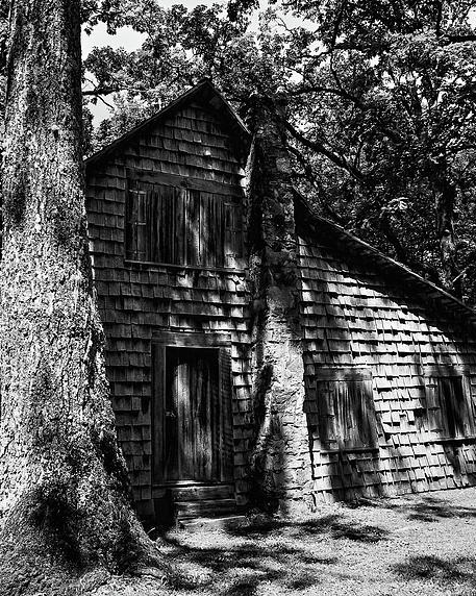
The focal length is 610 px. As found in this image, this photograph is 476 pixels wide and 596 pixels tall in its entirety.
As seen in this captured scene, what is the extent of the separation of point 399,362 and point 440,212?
337 inches

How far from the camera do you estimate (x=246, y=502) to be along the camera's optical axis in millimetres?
10462

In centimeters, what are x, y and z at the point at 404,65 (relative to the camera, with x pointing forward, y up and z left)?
(1587, 605, -431)

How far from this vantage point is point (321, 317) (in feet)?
39.2

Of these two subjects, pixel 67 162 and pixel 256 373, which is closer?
pixel 67 162

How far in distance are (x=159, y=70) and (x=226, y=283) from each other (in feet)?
40.8

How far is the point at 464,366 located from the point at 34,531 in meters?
11.2

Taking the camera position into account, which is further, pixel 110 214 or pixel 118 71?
pixel 118 71

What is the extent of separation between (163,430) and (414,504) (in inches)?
190

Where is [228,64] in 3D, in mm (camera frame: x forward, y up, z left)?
(20473, 7961, 326)

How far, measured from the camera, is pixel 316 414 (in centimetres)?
1153

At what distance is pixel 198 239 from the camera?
11.0 meters

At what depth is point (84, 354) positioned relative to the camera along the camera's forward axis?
584 centimetres

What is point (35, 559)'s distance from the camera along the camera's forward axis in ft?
16.6

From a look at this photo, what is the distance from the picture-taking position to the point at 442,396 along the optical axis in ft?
44.4

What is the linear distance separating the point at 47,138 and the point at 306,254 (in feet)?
21.7

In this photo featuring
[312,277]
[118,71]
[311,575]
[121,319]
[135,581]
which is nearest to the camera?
[135,581]

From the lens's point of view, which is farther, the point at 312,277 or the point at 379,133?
the point at 379,133

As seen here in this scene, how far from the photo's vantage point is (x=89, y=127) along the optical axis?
67.4 feet

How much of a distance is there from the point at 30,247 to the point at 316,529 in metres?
6.00

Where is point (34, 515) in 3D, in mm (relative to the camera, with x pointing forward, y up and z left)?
(5207, -1860, 1745)

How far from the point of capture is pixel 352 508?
1085 cm

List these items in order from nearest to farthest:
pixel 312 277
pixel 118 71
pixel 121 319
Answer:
pixel 121 319 < pixel 312 277 < pixel 118 71
